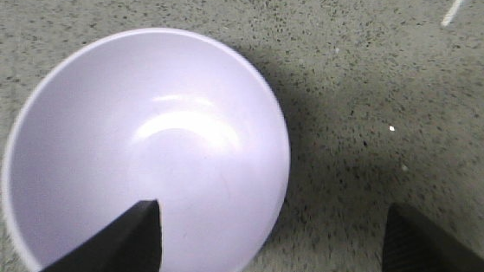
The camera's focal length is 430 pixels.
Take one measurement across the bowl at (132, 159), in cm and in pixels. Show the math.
Actual size ≈ 13.4 cm
Endpoints: (18, 117), (278, 213)
Size in pixels = √((278 − 18)² + (213 − 117)²) = 277 px
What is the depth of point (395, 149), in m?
0.265
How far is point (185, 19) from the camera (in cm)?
28.6
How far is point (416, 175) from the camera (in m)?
0.260
